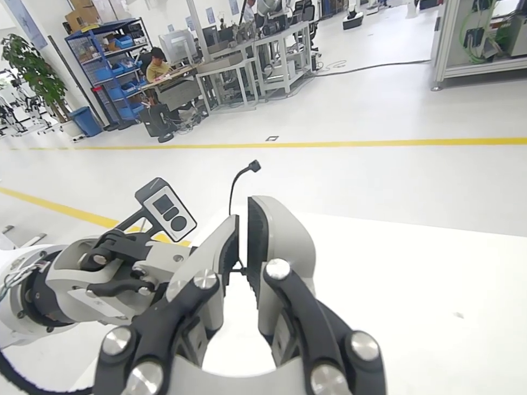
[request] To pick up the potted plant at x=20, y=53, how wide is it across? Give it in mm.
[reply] 509 mm.
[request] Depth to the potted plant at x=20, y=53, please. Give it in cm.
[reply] 416.0 cm.
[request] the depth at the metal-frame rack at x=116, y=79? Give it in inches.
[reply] 177.4 in.
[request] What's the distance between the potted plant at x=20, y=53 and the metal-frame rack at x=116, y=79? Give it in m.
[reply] 1.536 m.
